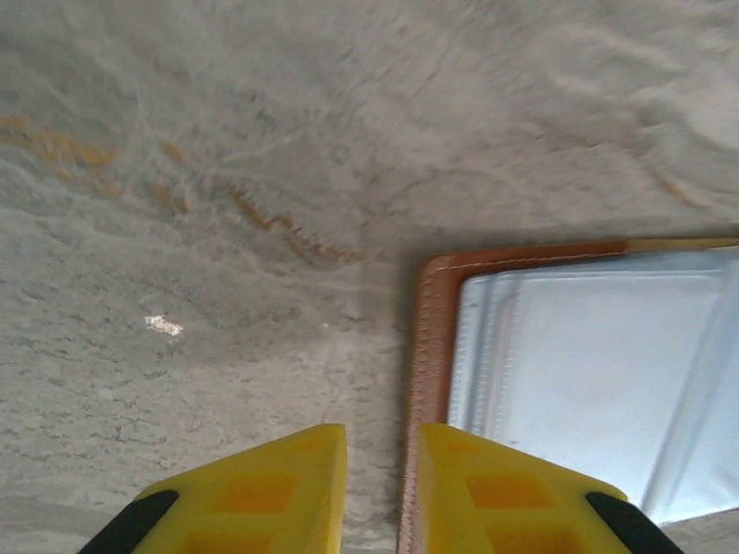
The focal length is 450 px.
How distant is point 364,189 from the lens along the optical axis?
100 millimetres

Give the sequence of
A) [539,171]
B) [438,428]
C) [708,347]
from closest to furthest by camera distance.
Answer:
1. [438,428]
2. [539,171]
3. [708,347]

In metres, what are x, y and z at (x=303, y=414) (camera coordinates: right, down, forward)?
(-0.019, 0.036, 0.120)

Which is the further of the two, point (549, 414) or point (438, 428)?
point (549, 414)

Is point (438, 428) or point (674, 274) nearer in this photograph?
point (438, 428)

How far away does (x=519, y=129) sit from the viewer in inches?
4.00

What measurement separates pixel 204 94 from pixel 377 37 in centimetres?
3.5

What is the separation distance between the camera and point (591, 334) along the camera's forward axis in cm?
11.8

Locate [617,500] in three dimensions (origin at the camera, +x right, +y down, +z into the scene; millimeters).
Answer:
(33, 30, 60)

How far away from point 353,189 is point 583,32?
0.195 feet

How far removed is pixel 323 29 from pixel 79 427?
0.350 feet

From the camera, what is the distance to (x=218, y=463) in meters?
0.071

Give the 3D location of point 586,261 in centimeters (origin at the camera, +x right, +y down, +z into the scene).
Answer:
(5.3, -0.4, 11.4)

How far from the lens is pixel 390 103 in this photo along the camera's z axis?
0.308 ft

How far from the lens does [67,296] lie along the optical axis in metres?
0.096

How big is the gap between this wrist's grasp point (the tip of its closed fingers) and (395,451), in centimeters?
4.2

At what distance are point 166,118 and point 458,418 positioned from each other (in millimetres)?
100

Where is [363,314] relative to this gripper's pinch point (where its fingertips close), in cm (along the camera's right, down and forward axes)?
(-0.4, -2.6, 1.9)

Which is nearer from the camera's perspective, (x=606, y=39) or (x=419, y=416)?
(x=606, y=39)

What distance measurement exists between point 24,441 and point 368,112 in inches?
4.38

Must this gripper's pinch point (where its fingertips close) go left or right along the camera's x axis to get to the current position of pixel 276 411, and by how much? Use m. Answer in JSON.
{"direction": "left", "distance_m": 0.027}

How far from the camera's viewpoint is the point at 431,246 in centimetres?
10.8

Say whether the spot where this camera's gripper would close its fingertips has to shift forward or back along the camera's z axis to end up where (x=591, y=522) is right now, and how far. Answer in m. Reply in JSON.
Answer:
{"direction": "back", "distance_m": 0.037}

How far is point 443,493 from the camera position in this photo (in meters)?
0.063

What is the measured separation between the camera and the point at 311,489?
0.064 meters

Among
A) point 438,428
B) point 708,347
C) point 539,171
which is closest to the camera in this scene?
point 438,428
